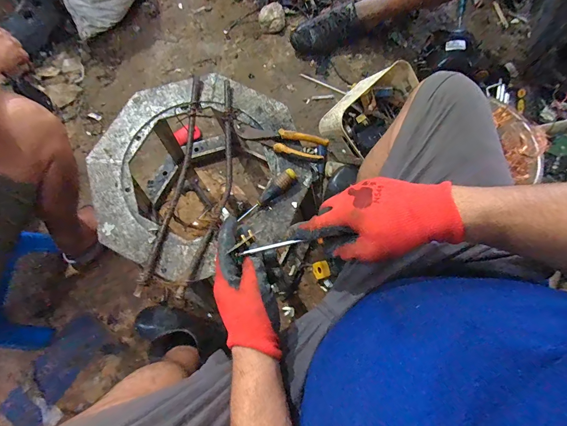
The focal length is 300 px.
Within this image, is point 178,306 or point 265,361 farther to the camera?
point 178,306

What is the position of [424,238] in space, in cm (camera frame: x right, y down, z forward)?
(13.6, 2.4, 29.2)

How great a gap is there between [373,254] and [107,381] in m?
0.812

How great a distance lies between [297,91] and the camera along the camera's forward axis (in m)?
1.021

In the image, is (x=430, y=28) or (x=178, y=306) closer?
(x=178, y=306)

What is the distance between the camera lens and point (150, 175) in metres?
0.924

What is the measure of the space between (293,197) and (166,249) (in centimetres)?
24.0

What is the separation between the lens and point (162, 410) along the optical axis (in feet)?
1.135

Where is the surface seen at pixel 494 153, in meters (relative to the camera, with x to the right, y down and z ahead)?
(0.301, -0.085, 0.433)

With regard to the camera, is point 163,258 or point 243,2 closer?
point 163,258

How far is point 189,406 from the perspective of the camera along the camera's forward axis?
35.7cm

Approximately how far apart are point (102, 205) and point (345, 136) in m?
0.575

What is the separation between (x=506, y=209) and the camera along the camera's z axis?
0.903 ft

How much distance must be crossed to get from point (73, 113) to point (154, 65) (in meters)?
0.316

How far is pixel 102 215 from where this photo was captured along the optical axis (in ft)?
1.757

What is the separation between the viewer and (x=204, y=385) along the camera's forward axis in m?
0.376

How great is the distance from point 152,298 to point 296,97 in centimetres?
76.1

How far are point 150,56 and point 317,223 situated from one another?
104.7 centimetres

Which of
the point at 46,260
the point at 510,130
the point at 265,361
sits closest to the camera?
the point at 265,361

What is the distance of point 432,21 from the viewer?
3.504 ft

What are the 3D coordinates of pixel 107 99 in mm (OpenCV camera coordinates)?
(-606, -391, 1042)

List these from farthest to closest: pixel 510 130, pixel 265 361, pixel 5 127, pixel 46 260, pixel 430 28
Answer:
pixel 430 28 → pixel 46 260 → pixel 510 130 → pixel 5 127 → pixel 265 361

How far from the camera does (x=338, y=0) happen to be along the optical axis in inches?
43.37
